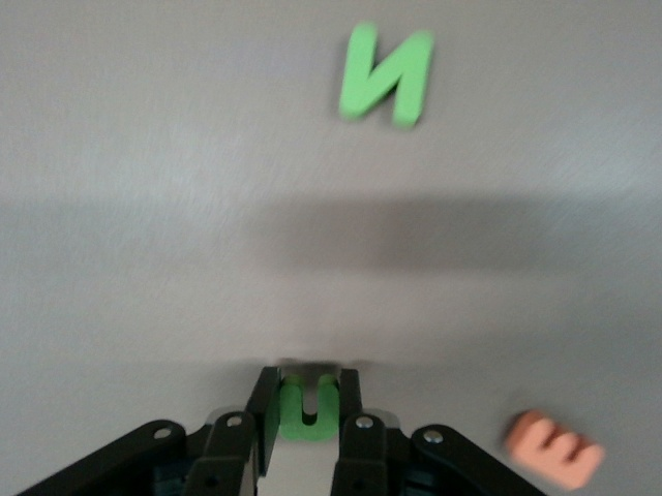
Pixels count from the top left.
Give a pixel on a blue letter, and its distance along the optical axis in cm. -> I don't see the blue letter anywhere in the frame.
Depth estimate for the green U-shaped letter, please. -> 15.8 cm
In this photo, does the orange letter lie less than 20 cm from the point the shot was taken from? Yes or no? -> Yes
